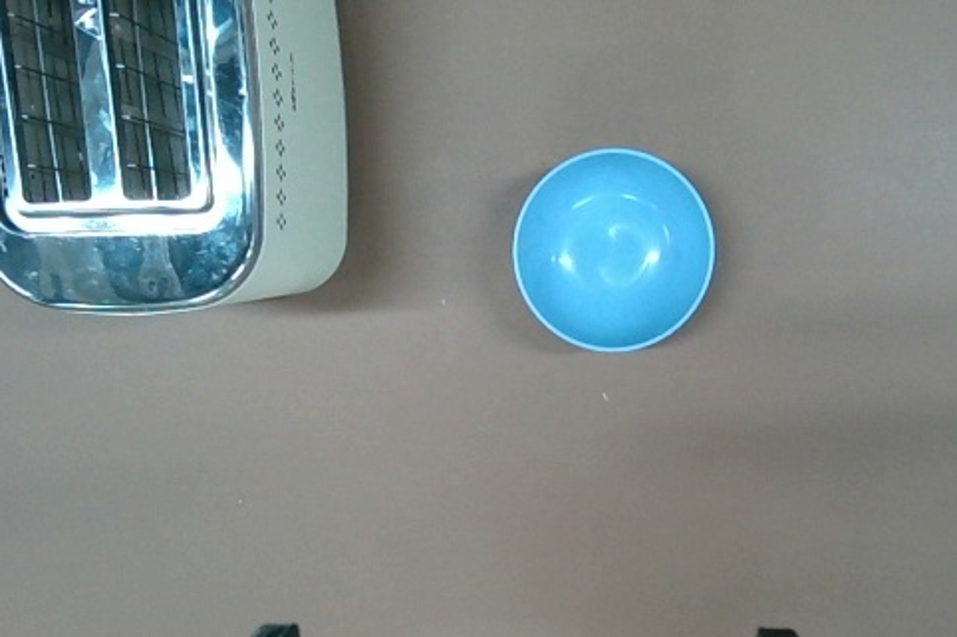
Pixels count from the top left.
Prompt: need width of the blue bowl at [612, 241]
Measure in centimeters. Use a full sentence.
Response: The blue bowl at [612, 241] is roughly 14 cm across.

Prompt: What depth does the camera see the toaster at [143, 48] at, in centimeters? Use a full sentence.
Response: From the lens, the toaster at [143, 48] is about 42 cm away.

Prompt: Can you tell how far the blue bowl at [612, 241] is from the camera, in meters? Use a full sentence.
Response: Measured from the camera, the blue bowl at [612, 241] is 0.56 m away.

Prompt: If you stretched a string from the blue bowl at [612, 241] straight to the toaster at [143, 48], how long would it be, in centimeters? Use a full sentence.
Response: The real-world distance between the blue bowl at [612, 241] and the toaster at [143, 48] is approximately 31 cm.

